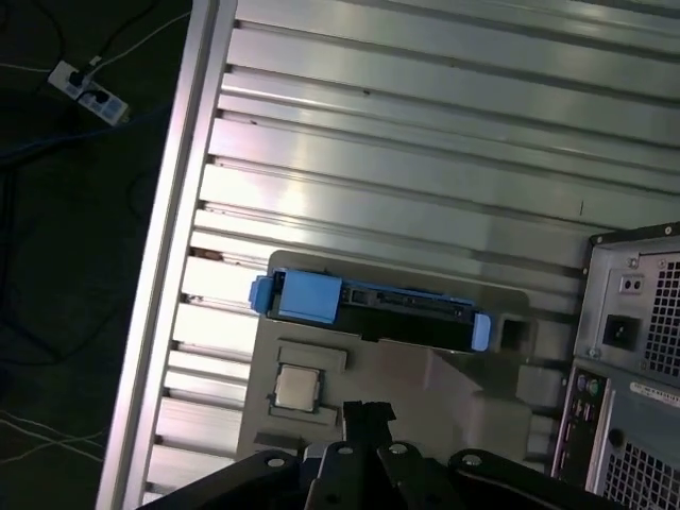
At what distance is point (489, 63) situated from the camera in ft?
1.190

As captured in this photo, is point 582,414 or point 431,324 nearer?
point 431,324

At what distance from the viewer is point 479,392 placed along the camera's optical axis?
217 millimetres

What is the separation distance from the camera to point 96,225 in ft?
3.867

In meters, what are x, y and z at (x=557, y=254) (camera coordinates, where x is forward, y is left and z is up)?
(0.357, -0.187, 0.005)

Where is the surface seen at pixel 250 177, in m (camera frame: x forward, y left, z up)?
(0.359, 0.074, 0.070)

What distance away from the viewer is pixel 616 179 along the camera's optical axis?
1.180 feet

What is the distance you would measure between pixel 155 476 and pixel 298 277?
0.267 m

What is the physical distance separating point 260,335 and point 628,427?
10.48 inches

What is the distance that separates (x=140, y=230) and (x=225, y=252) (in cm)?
94.9

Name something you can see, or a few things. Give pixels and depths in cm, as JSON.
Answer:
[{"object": "small square processor chip", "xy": [298, 388], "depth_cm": 33.4}, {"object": "disk", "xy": [372, 313], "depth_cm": 19.9}, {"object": "power strip", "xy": [90, 90], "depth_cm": 118.0}]

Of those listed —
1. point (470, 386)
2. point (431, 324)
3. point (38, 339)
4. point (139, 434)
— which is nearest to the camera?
point (431, 324)

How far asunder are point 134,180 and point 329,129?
1.009 m

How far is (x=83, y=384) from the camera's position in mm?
1167

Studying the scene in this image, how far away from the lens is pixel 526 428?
0.207 m

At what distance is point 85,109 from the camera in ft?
3.903

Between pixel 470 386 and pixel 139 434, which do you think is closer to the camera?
pixel 470 386

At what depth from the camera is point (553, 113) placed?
1.185 feet
